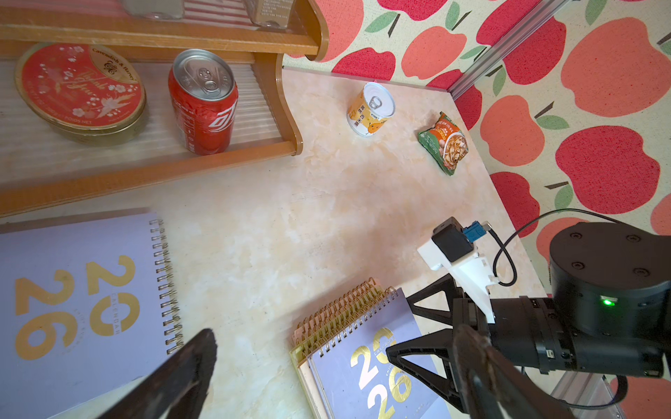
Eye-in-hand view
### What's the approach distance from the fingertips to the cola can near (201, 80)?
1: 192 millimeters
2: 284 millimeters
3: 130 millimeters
1

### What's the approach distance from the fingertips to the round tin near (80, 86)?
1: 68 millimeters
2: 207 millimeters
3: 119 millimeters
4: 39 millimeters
2

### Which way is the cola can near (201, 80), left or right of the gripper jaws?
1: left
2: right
1

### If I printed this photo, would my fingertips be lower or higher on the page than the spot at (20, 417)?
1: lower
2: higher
2

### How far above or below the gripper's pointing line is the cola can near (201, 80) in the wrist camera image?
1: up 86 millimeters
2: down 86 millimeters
1

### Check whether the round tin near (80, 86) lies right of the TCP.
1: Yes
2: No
2

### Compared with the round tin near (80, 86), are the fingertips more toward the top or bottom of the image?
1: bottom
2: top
1

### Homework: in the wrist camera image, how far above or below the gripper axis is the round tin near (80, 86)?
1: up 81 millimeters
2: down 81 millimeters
1

